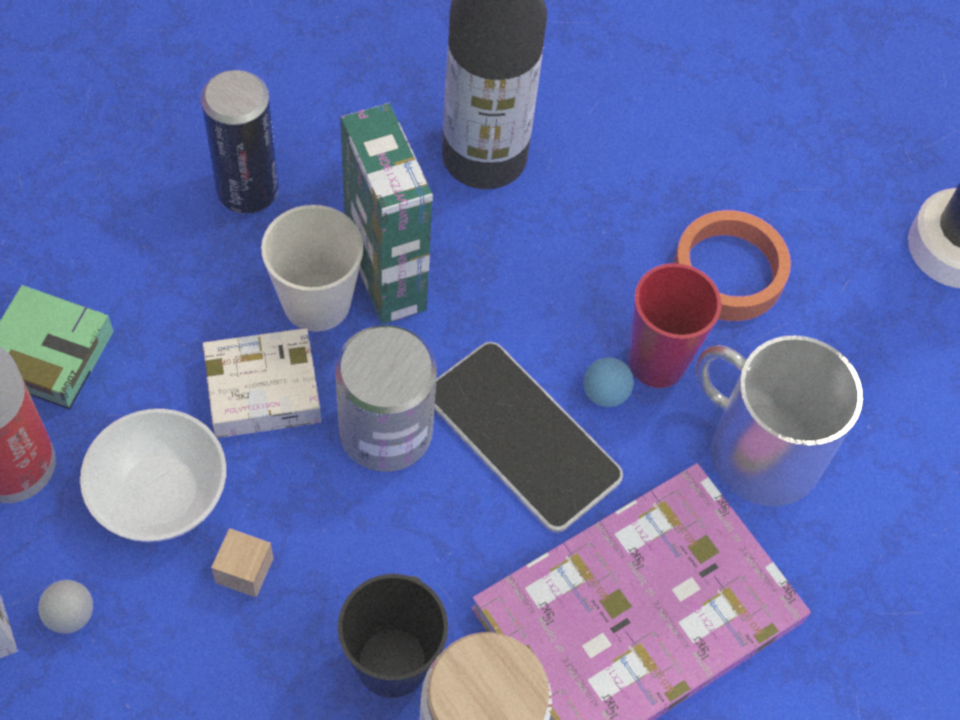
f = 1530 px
### How wide is the mug at pixel (789, 404) where the fingers would close on it? (in m)
0.11 metres

### Need to know how long the phone is before moving on. (in m)
0.16 metres

### Could you tell me how far apart the box at pixel (53, 343) and the mug at pixel (789, 404) really are? (in m)
0.59 metres

